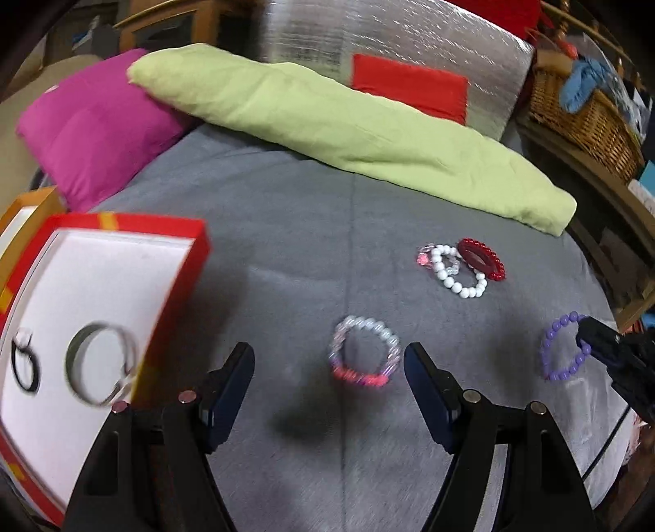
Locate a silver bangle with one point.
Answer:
[102,364]

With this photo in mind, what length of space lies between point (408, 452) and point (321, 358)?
0.279 feet

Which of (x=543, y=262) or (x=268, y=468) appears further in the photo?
(x=543, y=262)

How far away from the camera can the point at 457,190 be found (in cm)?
34.4

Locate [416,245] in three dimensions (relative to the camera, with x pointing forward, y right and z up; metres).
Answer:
(0.254, 0.095, 0.038)

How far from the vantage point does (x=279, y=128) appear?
0.293m

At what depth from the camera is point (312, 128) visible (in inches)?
11.54

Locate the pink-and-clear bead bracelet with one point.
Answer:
(364,354)

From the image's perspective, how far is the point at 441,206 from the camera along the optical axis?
0.328 meters

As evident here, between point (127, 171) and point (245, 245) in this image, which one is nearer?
point (245, 245)

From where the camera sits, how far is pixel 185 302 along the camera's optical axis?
16.1cm

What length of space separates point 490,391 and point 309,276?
0.576 ft

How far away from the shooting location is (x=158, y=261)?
17.7 cm

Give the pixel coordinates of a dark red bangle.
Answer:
[475,254]

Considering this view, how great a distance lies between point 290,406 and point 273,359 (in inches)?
1.29

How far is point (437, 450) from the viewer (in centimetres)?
12.3

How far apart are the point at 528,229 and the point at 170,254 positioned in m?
0.560

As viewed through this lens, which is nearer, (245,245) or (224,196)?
(245,245)

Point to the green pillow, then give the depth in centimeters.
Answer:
(328, 135), 30.0 centimeters

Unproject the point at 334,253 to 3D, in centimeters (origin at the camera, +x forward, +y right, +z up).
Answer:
(22.6, 0.6, 2.5)

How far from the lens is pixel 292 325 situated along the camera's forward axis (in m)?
0.171

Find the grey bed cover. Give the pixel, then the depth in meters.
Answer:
(287, 254), 0.215 meters
